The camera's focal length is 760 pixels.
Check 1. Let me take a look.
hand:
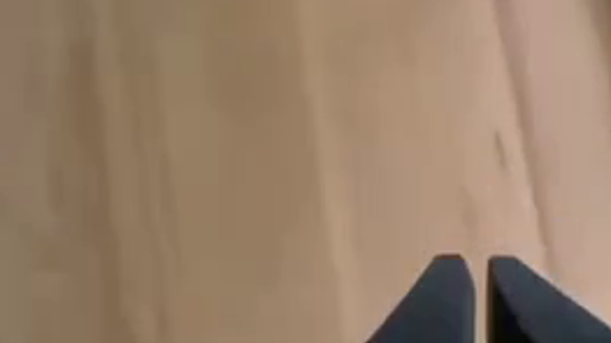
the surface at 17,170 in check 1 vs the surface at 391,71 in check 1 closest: The surface at 17,170 in check 1.
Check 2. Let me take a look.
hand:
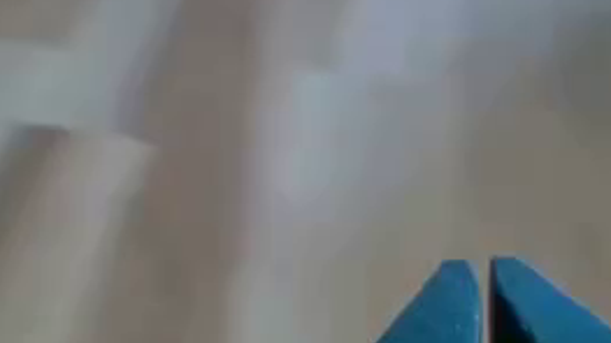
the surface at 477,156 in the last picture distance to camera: 0.266 m.
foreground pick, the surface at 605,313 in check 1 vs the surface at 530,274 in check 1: The surface at 530,274 in check 1.
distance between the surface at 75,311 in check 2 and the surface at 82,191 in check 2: 0.044 m.
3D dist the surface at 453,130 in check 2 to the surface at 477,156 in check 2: 0.014 m.
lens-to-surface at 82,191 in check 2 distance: 0.249 m.
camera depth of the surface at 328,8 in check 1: 0.253 m.
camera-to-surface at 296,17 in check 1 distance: 0.247 m.
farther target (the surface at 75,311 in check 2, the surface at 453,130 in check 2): The surface at 453,130 in check 2.
